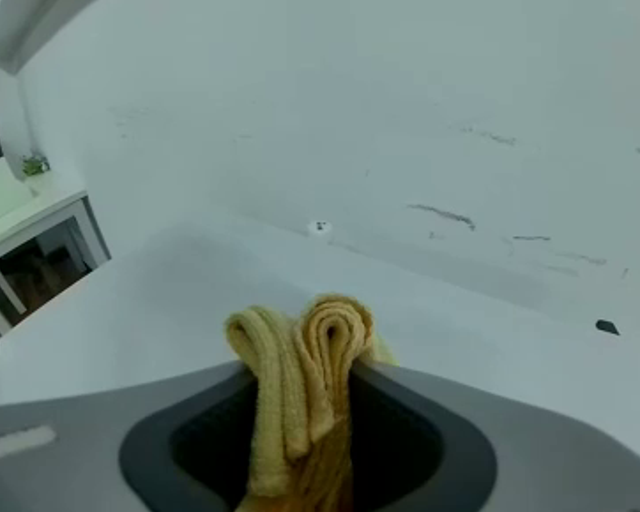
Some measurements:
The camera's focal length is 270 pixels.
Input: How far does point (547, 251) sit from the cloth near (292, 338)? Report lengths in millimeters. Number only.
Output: 309
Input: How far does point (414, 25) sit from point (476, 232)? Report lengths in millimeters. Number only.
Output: 229
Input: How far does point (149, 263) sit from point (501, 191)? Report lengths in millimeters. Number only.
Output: 347
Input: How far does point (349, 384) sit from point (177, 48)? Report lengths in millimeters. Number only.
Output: 499
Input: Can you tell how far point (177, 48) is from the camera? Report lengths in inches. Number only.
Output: 12.6
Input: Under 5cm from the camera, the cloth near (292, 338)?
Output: No
